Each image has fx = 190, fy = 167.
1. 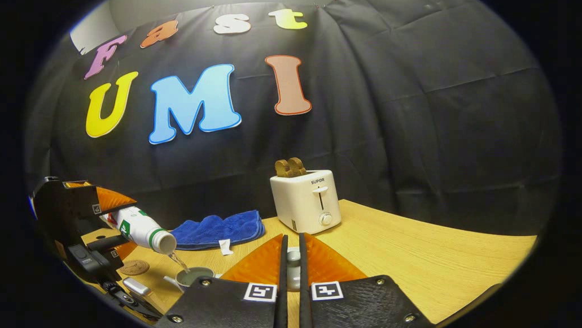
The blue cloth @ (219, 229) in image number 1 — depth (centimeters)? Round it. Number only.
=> 45
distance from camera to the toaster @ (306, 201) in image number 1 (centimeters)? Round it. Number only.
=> 41
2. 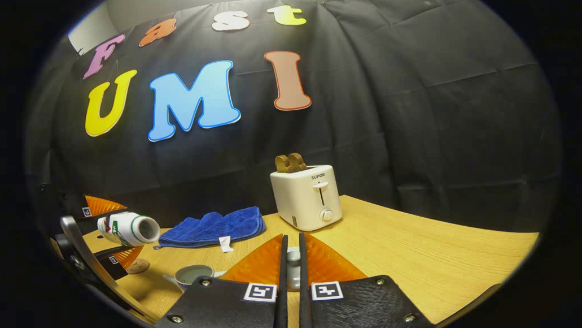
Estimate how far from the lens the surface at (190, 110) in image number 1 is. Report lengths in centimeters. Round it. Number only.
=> 59
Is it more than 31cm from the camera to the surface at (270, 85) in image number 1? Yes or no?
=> Yes
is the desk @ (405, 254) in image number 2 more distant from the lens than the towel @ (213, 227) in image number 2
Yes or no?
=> No
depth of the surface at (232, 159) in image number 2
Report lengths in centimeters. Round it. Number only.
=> 63
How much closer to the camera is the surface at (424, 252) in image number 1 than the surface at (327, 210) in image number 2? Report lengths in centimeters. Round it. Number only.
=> 22
